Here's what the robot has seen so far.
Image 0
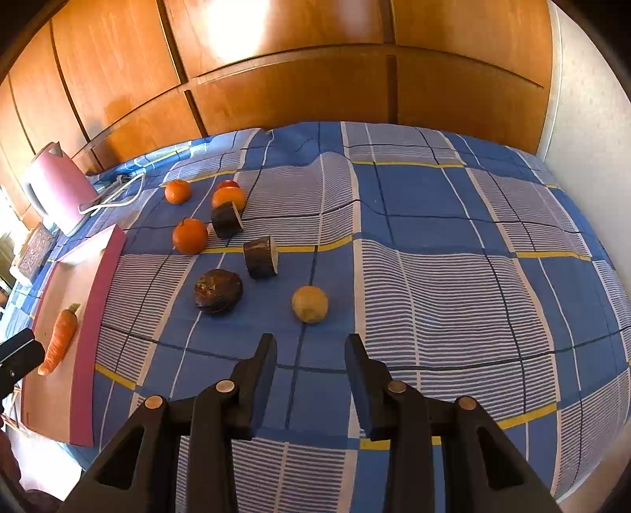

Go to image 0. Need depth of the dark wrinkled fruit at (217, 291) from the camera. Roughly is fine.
About 7 inches.
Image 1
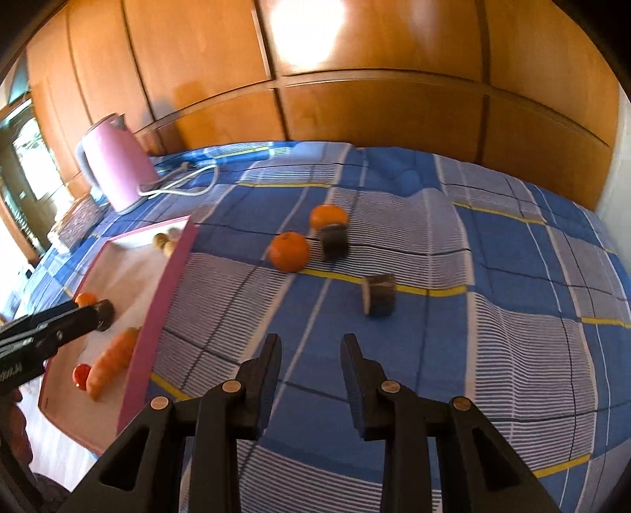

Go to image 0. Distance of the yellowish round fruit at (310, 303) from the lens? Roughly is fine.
About 6 inches.
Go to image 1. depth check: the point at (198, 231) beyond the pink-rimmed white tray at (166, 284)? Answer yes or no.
Yes.
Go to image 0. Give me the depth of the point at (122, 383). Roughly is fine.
About 6 inches.
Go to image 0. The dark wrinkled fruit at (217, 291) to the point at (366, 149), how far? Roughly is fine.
About 11 inches.
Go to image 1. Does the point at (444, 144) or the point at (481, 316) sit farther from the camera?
The point at (444, 144).
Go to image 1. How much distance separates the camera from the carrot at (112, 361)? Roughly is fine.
About 6 inches.
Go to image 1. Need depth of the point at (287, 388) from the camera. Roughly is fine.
About 6 inches.
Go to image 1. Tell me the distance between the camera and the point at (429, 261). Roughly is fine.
About 9 inches.
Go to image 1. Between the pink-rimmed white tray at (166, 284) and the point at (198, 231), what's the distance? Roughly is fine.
About 4 inches.
